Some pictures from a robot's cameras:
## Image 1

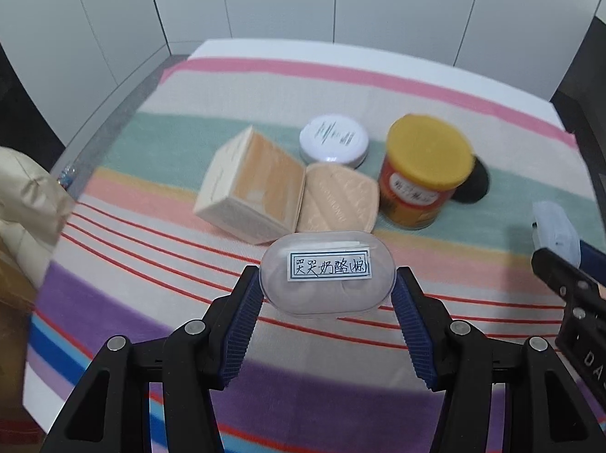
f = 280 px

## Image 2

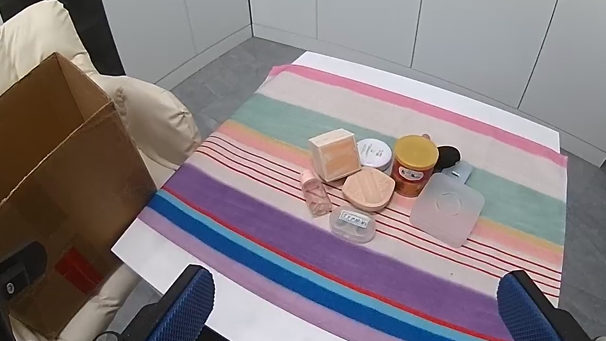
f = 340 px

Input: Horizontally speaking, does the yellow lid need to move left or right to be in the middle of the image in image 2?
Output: Left
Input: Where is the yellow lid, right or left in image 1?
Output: Right
